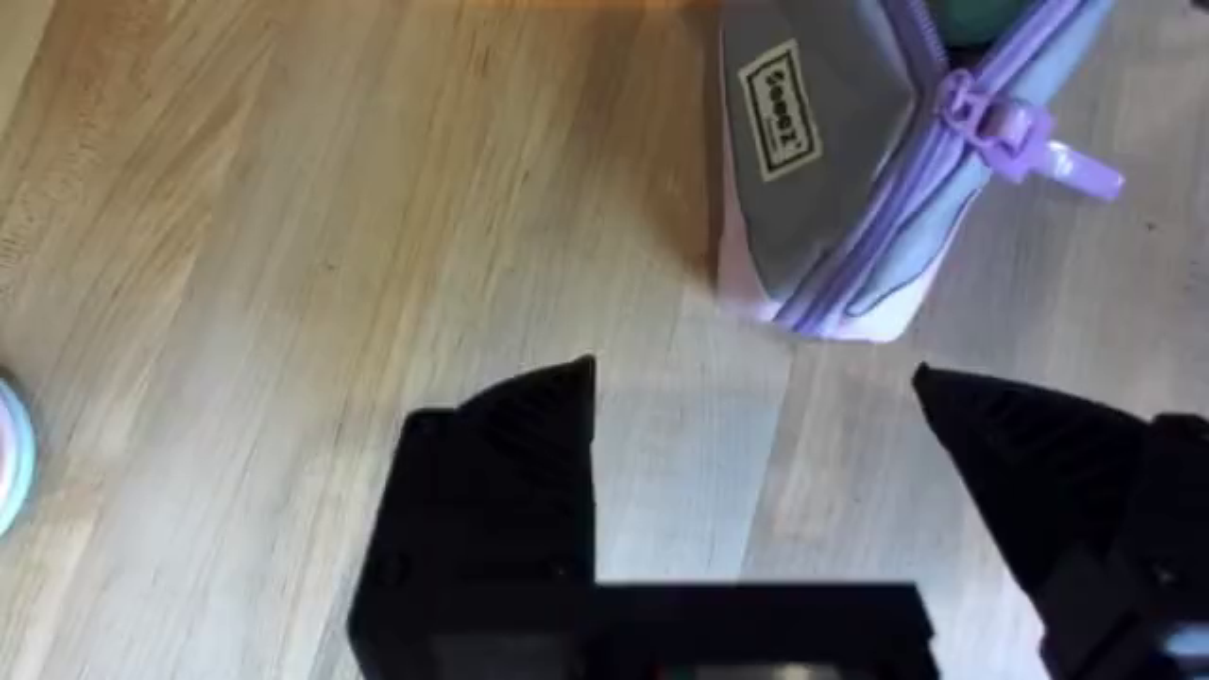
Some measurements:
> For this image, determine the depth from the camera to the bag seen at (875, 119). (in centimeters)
19.3 cm
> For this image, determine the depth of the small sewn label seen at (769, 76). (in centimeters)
22.5 cm
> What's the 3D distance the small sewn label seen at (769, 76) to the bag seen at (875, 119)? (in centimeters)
4.6 cm
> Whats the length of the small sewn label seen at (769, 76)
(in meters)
0.040 m
